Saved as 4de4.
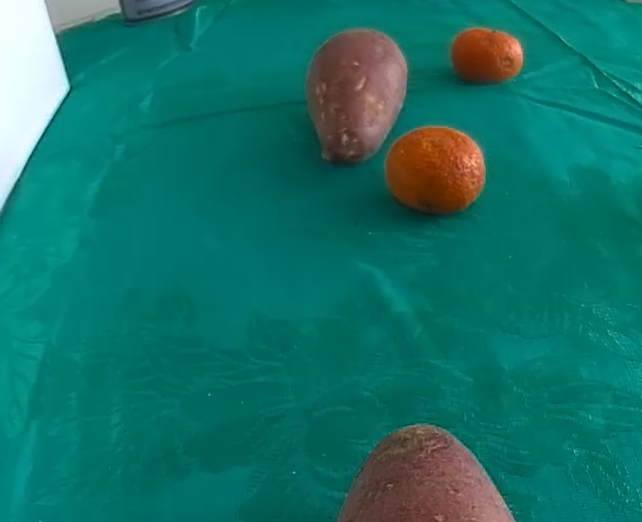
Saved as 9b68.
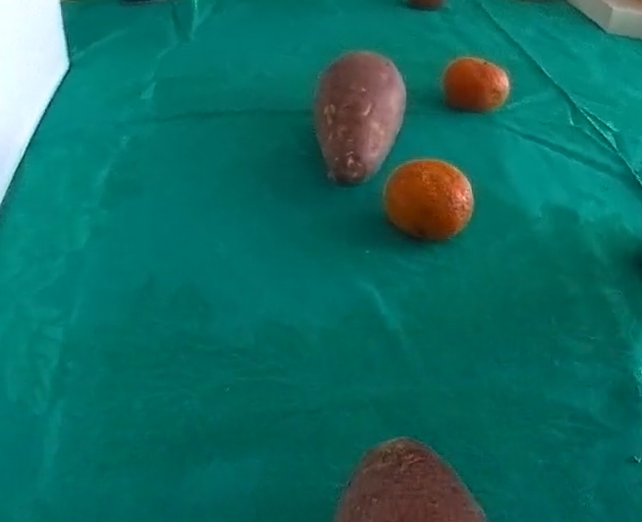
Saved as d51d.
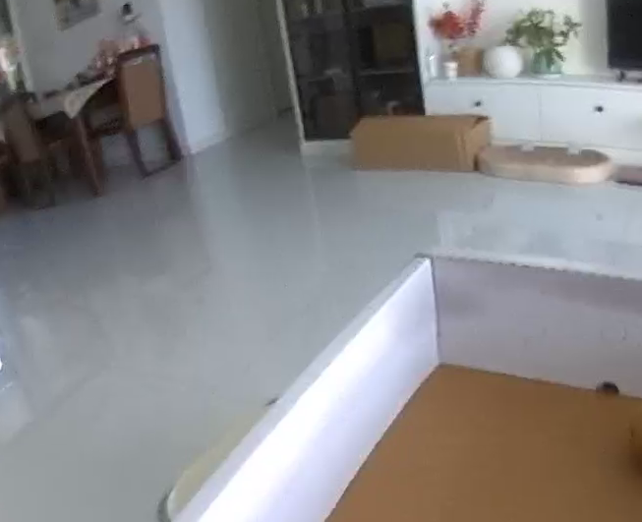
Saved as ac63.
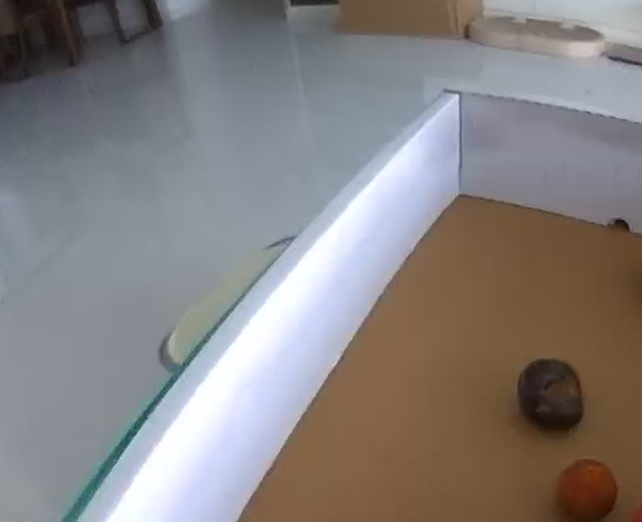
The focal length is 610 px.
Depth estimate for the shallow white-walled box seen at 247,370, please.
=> approx. 28.1 centimetres
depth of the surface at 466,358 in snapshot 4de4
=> approx. 14.6 centimetres
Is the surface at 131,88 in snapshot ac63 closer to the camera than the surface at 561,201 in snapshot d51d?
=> nope
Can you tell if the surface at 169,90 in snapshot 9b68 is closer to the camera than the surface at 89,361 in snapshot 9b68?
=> nope
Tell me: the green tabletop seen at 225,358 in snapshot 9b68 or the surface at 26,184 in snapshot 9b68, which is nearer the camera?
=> the green tabletop seen at 225,358 in snapshot 9b68
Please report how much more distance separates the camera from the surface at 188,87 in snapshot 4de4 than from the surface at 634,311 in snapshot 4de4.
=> approx. 16.4 centimetres
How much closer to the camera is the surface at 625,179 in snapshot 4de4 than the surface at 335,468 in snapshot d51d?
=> 15.8 centimetres
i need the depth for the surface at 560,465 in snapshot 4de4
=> approx. 11.8 centimetres
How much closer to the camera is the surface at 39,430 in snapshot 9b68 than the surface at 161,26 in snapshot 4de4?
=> 28.3 centimetres
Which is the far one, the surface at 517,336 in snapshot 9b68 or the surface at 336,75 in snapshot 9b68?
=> the surface at 336,75 in snapshot 9b68
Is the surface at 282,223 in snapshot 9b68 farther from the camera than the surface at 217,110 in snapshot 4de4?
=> nope
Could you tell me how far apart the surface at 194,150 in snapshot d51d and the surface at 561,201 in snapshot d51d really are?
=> approx. 286.1 centimetres
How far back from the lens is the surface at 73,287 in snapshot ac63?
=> approx. 159.4 centimetres
